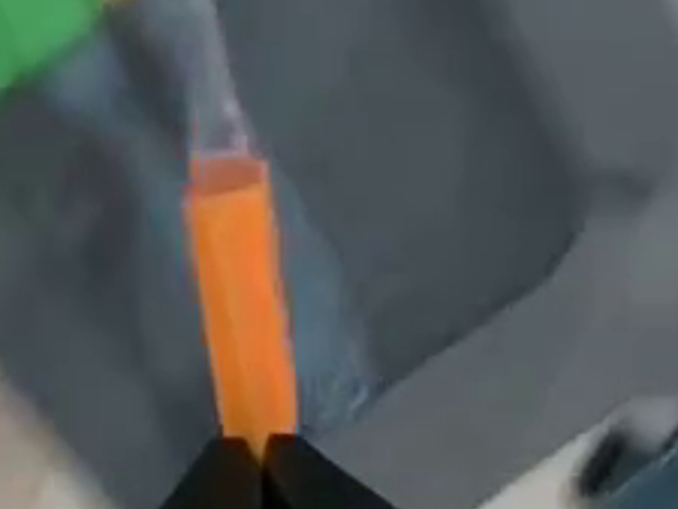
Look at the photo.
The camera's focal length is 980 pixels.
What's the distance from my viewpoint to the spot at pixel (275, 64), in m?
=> ~0.226 meters.
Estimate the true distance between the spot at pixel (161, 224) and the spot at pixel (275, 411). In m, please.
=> ~0.123 meters.
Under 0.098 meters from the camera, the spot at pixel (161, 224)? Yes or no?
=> No.
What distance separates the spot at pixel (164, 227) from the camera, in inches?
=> ~8.9 inches.
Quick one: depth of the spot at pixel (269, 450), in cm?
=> ~10.1 centimeters.
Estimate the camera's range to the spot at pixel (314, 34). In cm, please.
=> ~22.8 centimeters.
